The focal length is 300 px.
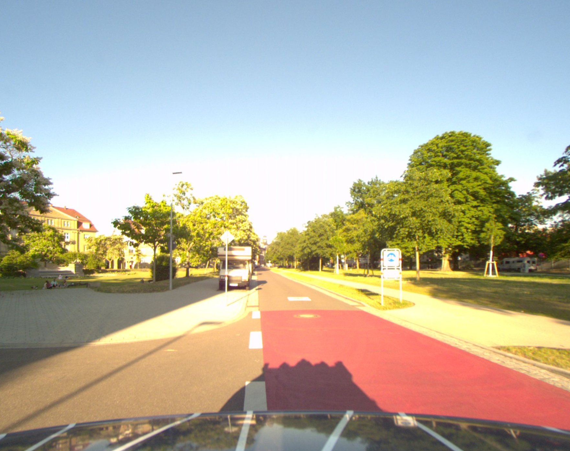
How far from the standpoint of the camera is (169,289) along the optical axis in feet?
54.7

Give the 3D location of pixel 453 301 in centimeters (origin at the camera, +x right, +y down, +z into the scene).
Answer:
(686, 324, 1296)

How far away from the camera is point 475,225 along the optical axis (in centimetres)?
3990

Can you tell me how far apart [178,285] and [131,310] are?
9.85 metres

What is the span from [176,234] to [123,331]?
37.8ft

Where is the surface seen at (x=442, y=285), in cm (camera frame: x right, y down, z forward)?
(905, 363, 1827)

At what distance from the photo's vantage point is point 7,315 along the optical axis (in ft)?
27.0

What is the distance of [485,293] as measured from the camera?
1414cm

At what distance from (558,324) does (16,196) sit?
785 inches

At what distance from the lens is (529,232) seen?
64381 millimetres

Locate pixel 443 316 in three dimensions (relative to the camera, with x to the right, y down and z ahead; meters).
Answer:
(4.96, 2.95, 9.83)

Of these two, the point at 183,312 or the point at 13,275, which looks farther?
the point at 13,275

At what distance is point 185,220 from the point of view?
88.9ft

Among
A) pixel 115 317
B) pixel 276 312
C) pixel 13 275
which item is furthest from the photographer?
pixel 13 275

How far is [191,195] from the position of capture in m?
29.8

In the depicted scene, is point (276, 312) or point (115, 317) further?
point (276, 312)

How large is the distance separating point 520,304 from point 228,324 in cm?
1017

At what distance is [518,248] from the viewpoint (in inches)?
2616

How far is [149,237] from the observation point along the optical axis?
1858 centimetres

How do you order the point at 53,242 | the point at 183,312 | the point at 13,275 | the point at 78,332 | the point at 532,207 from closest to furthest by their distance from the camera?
the point at 78,332 < the point at 183,312 < the point at 13,275 < the point at 532,207 < the point at 53,242

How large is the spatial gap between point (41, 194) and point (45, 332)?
9.14m

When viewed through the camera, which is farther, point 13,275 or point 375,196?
point 375,196

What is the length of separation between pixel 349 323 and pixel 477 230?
1780 inches
